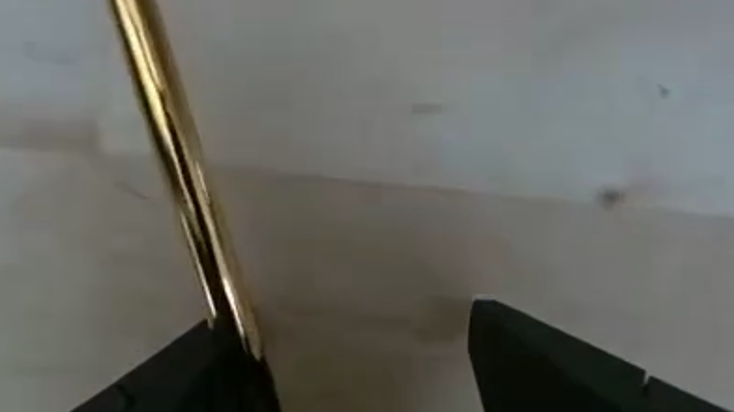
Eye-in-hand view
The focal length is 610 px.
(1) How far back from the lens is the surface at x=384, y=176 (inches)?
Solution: Approximately 4.4 in.
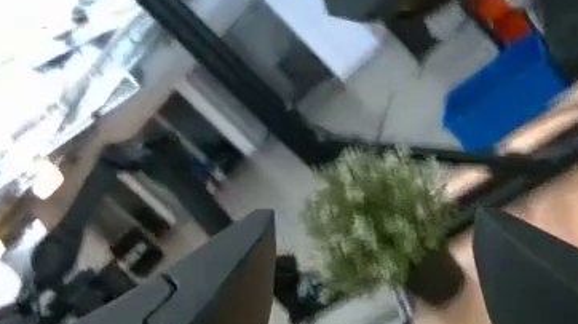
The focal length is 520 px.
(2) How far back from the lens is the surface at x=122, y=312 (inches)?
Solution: Approximately 2.6 in.
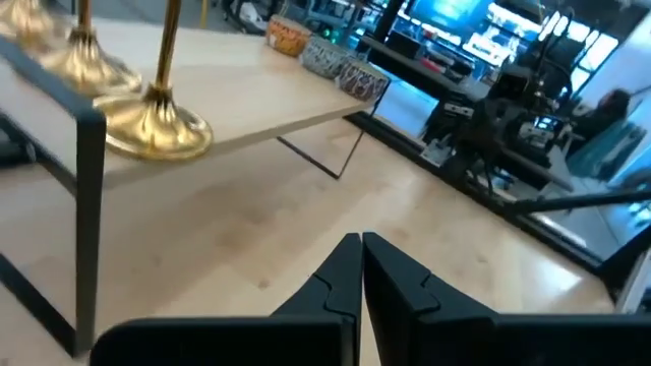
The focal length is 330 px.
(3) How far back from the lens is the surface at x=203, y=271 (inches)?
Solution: Approximately 12.2 in.
